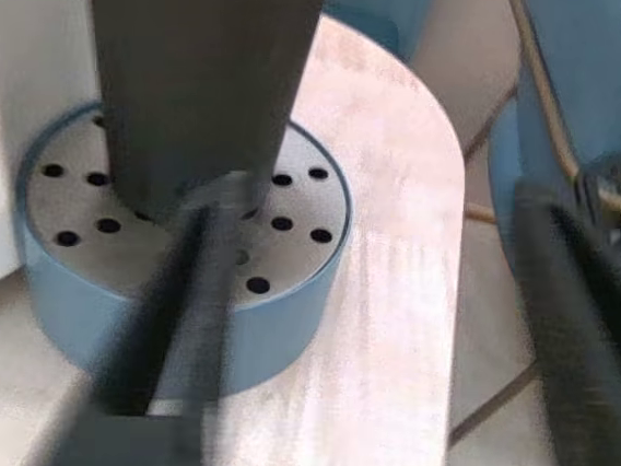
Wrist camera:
**Question:** what depth is the point at (73, 169) at
**Answer:** 25.9 cm

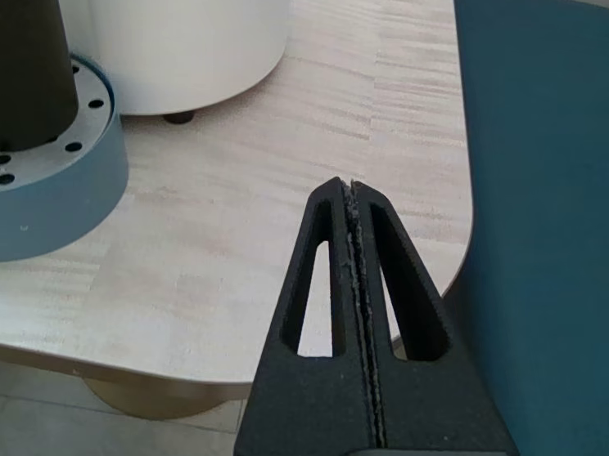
**Question:** what depth is the point at (237, 145) at
**Answer:** 34.7 cm

